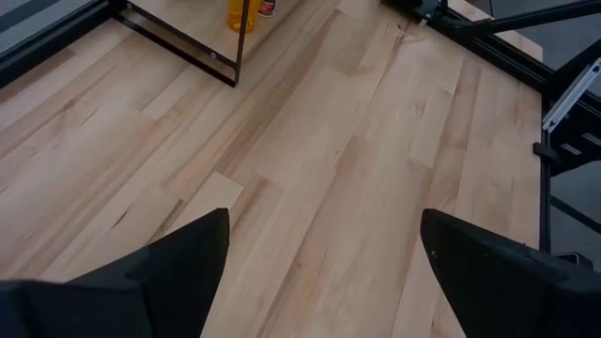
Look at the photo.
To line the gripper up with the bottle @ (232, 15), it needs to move 4.2 in left.
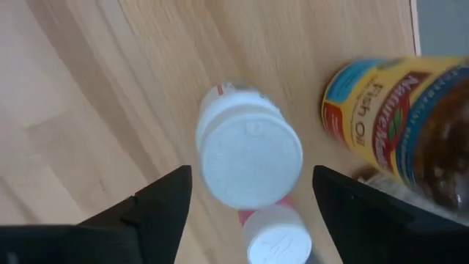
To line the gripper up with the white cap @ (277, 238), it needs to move 0.5 in right.
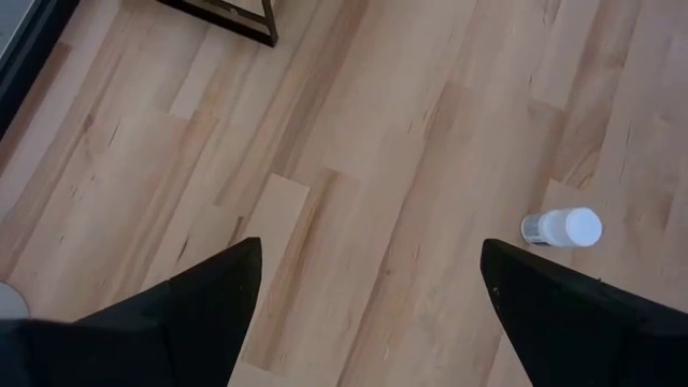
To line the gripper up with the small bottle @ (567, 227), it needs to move 7.1 in right.
